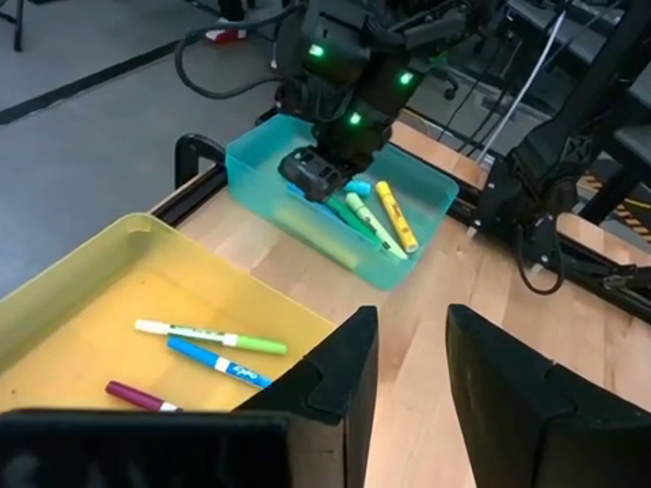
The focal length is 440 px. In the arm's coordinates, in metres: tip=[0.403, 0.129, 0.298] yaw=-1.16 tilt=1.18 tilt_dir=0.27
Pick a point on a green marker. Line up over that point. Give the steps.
Green marker: pixel (236, 340)
Going straight down, the gripper lands: below the picture
Gap right in the picture ≈ -0.040 m
Gap up in the picture ≈ 0.170 m
Picture right, in the arm's axes = (cos(yaw), sin(yaw)) = (cos(-1.16), sin(-1.16)) = (0.399, -0.917)
Picture up, in the arm's axes = (-sin(yaw), cos(yaw)) = (0.917, 0.399)
Move = gap right × picture right + gap up × picture up = -0.040 × (0.399, -0.917) + 0.170 × (0.917, 0.399) = (0.140, 0.105) m
Target = tip + move = (0.403, 0.129) + (0.140, 0.105) = (0.543, 0.234) m
Distance to move = √(0.140² + 0.105²) = 0.175 m
Already lined up (within 0.02 m)? 0.175 ≥ 0.02, so no
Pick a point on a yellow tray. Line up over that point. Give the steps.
Yellow tray: pixel (37, 354)
Going straight down, the gripper lands: below the picture
Gap right in the picture ≈ -0.191 m
Gap up in the picture ≈ 0.129 m
Picture right, in the arm's axes = (cos(yaw), sin(yaw)) = (cos(-1.16), sin(-1.16)) = (0.399, -0.917)
Picture up, in the arm's axes = (-sin(yaw), cos(yaw)) = (0.917, 0.399)
Move = gap right × picture right + gap up × picture up = -0.191 × (0.399, -0.917) + 0.129 × (0.917, 0.399) = (0.042, 0.227) m
Target = tip + move = (0.403, 0.129) + (0.042, 0.227) = (0.445, 0.356) m
Distance to move = √(0.042² + 0.227²) = 0.231 m
Already lined up (within 0.02 m)? 0.231 ≥ 0.02, so no
